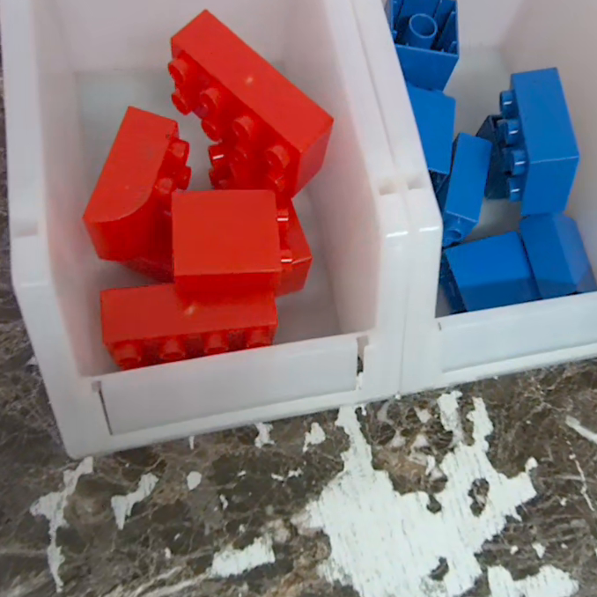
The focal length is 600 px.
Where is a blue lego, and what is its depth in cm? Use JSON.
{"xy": [418, 12], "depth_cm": 27.6}
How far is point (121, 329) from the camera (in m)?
0.21
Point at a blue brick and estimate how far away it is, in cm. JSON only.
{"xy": [471, 152], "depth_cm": 25.9}
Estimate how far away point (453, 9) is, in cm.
27.4
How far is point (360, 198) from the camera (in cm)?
20.8
